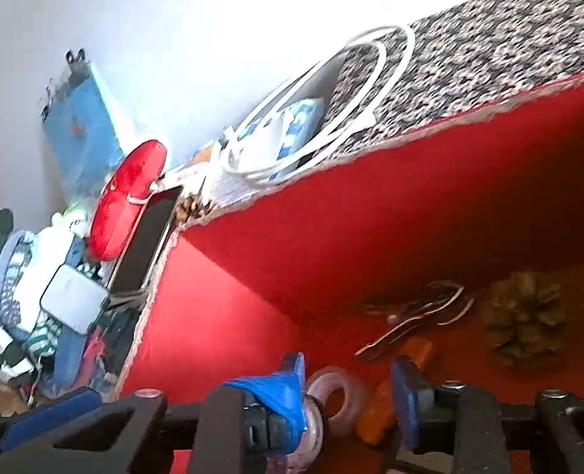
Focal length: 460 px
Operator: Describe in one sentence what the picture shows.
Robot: A dark gripper reaches into a red-lined box holding a pine cone, a roll of tape and a few other small items, with a coiled white cable, a dark phone and assorted clutter outside it.
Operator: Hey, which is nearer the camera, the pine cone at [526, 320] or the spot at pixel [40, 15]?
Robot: The pine cone at [526, 320].
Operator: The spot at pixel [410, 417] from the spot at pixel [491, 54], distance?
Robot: 40.2 centimeters.
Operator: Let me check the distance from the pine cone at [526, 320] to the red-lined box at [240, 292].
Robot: 18.0 centimeters.
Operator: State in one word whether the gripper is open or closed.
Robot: Open
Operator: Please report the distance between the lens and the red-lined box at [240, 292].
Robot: 30.3 centimeters.
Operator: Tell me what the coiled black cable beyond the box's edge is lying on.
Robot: The coiled cable is white, not black, and it lies partly on a patterned fabric.
